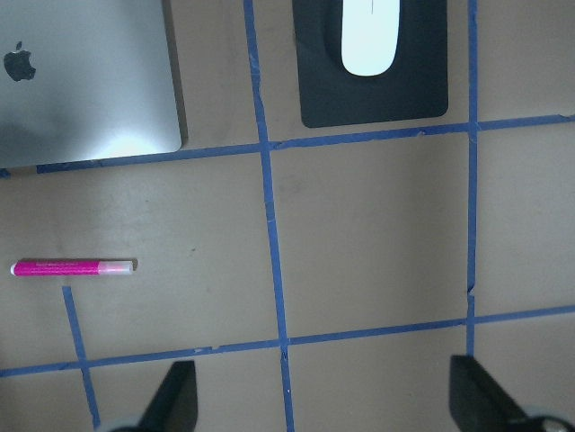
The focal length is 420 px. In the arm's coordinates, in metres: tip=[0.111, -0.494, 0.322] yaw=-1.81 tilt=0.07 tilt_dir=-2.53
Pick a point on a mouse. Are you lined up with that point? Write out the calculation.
Mouse: pixel (370, 22)
Spot straight below the gripper: (285, 221)
Error right in the picture ≈ 0.090 m
Error up in the picture ≈ 0.207 m
Picture right, in the arm's axes = (cos(yaw), sin(yaw)) = (cos(-1.81), sin(-1.81)) = (-0.237, -0.972)
Picture up, in the arm's axes = (-sin(yaw), cos(yaw)) = (0.972, -0.237)
Move = error right · picture right + error up · picture up = 0.090 · (-0.237, -0.972) + 0.207 · (0.972, -0.237) = (0.180, -0.137) m
Target = tip + move = (0.111, -0.494) + (0.180, -0.137) = (0.291, -0.631) m
Distance to move = √(0.180² + (-0.137)²) = 0.226 m
Lined up (within 0.02 m)? 0.226 ≥ 0.02, so no
